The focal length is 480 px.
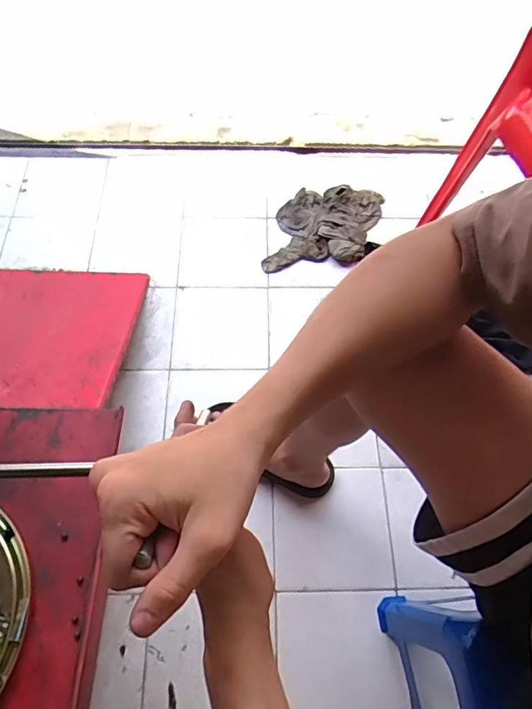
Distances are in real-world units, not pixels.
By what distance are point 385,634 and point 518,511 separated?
47.5 cm

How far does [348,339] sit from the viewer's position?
31.4cm

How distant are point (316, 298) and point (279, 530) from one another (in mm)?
493

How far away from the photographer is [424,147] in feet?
4.506

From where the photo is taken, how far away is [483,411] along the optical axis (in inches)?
15.74

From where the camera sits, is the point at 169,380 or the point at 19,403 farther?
the point at 169,380

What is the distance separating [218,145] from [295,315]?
605mm

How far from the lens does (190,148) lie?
132.0 cm

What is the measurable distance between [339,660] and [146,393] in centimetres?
56.7

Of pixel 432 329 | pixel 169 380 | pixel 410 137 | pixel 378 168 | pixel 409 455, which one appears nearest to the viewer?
pixel 432 329

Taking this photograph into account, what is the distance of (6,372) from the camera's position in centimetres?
82.0

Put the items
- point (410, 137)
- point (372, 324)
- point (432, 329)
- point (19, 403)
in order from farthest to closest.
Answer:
1. point (410, 137)
2. point (19, 403)
3. point (432, 329)
4. point (372, 324)

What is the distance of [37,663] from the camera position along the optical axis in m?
0.453

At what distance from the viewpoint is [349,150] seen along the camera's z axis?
1334 millimetres

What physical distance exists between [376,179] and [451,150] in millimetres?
256

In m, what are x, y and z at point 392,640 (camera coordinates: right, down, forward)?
(0.199, 0.450, 0.757)

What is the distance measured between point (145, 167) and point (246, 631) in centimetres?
126.7

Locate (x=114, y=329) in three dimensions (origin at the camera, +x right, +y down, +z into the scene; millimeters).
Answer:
(-286, -47, 914)

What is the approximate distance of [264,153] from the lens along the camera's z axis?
133.1 centimetres

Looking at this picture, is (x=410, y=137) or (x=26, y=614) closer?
(x=26, y=614)

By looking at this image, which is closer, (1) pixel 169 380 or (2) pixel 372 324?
(2) pixel 372 324

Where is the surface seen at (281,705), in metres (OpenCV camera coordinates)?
(0.010, 0.216, 0.297)

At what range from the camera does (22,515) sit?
1.680ft
